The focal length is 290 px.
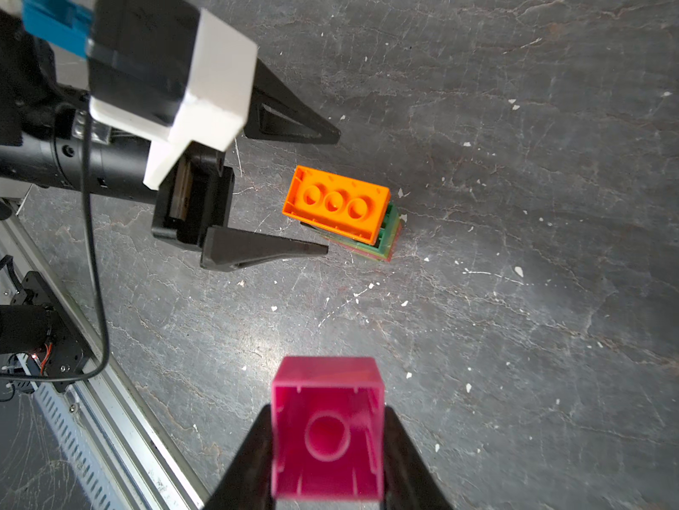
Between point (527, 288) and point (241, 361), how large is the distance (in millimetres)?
297

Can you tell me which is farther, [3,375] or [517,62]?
[3,375]

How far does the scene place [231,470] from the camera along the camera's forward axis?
6.6 centimetres

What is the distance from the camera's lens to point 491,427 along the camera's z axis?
0.245m

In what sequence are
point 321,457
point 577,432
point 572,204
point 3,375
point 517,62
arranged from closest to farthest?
point 321,457
point 577,432
point 572,204
point 517,62
point 3,375

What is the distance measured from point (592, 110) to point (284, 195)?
0.305m

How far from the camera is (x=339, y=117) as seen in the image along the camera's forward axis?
333 millimetres

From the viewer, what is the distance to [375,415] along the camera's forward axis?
0.081 metres

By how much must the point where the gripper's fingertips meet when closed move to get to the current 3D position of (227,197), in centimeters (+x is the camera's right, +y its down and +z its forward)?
(-8.1, -9.0, 11.4)

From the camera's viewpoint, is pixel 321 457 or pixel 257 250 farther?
pixel 257 250

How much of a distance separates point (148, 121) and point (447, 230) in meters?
0.249

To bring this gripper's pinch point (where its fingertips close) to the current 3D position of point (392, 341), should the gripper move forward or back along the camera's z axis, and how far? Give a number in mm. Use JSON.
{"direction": "forward", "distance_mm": 184}

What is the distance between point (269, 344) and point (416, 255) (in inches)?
7.18

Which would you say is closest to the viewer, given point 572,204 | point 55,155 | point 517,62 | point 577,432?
point 55,155

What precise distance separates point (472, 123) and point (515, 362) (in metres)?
0.211

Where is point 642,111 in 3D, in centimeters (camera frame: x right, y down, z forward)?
(25.4, -11.3, 24.7)

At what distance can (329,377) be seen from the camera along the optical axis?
0.269 feet

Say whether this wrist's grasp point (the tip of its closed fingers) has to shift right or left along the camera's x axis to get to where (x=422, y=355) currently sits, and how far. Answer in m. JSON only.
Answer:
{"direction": "right", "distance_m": 0.078}

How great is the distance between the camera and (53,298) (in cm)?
42.8

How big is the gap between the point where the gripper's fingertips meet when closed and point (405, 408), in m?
0.200

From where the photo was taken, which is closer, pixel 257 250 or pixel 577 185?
pixel 257 250

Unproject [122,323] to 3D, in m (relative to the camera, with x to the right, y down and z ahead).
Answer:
(-0.299, 0.087, 0.386)

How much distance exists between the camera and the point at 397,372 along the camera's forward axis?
273 mm

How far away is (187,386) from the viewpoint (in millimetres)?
340

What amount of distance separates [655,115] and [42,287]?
0.764 m

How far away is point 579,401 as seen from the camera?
0.231 m

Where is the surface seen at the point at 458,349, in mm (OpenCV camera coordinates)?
(107, 80, 261)
